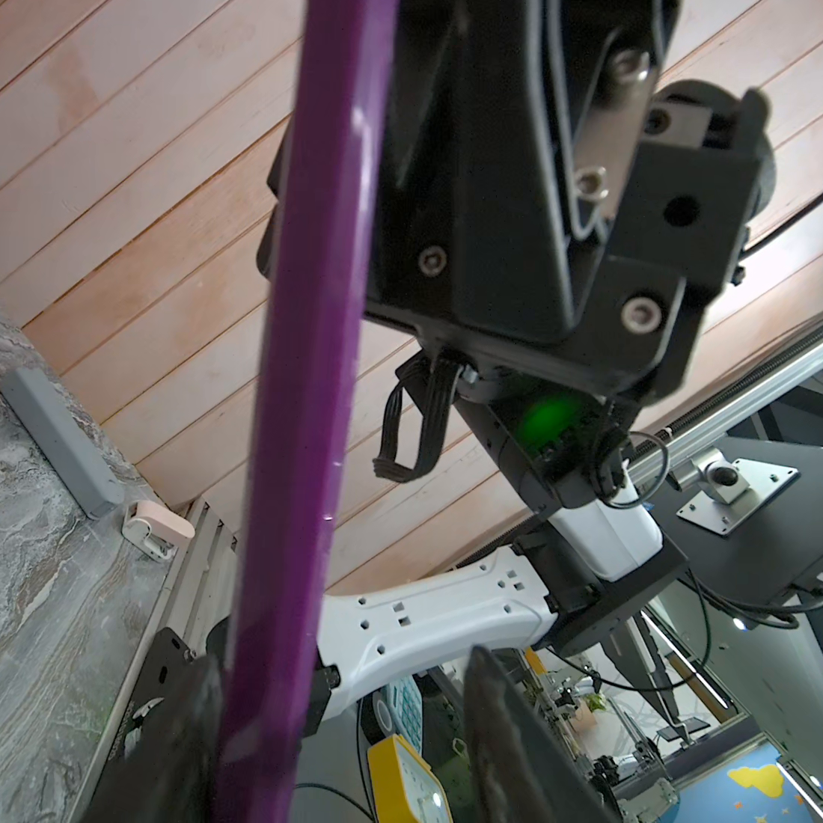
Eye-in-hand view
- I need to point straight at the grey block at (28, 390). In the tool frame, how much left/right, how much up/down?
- left by 269 millimeters and down by 112 millimeters
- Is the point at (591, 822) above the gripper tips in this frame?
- no
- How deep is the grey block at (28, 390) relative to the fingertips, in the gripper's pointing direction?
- 321 millimeters
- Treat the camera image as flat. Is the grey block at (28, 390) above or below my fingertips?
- above
